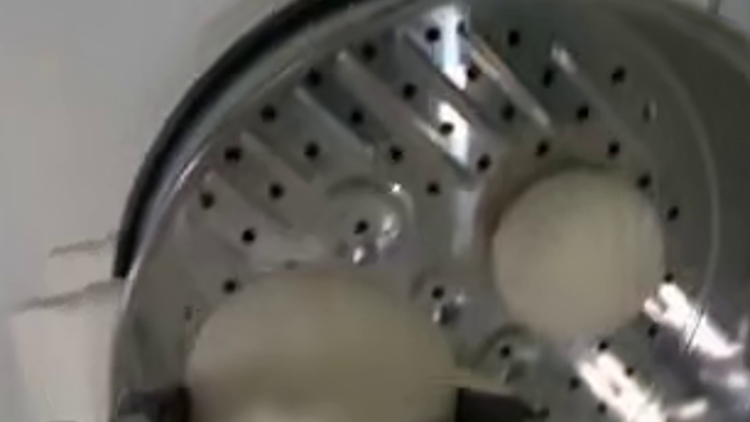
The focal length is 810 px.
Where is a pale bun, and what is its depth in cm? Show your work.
Pixel: (577, 244)
Opposite edges: (577, 168), (577, 344)
Apparent size = 344 − 168 = 176 px
Actual size ≈ 7.9 cm
Distance = focal length × actual size / apparent size = 810 × 7.9 / 176 = 36.4 cm
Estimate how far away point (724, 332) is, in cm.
38.6
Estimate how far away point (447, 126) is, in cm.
34.9
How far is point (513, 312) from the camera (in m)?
0.366
